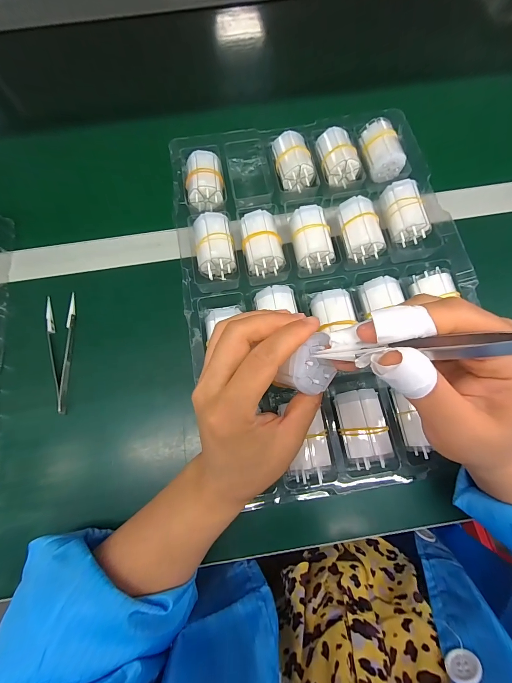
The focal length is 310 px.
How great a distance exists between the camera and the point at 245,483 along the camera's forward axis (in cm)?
19.1

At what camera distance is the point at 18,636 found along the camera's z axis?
0.608 feet

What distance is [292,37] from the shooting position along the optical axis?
3.953ft

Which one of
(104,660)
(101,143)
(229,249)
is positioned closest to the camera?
(104,660)

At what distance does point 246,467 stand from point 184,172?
1.062ft

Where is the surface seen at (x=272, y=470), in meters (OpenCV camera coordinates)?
(0.010, 0.079, 0.188)

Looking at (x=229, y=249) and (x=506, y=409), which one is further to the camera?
(x=229, y=249)

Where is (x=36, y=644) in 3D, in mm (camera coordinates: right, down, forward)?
(-129, 178, 179)

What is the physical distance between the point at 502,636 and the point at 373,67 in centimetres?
165.5

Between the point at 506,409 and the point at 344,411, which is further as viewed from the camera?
the point at 344,411

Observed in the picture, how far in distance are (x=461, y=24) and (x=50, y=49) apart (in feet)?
4.645

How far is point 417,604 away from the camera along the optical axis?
8.79 inches

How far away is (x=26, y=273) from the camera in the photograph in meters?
0.359

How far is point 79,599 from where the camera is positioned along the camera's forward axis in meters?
0.185

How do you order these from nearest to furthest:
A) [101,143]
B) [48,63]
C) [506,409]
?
[506,409] → [48,63] → [101,143]

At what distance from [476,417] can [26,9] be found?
4.621 feet

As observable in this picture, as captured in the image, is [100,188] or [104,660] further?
[100,188]

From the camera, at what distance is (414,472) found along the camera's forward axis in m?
0.254

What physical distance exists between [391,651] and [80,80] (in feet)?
4.988

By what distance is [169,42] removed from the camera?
110.7cm

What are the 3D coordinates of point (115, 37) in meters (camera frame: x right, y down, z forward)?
(-0.468, -1.010, 1.015)

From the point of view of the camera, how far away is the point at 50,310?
12.79 inches

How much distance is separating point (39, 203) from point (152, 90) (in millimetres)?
611
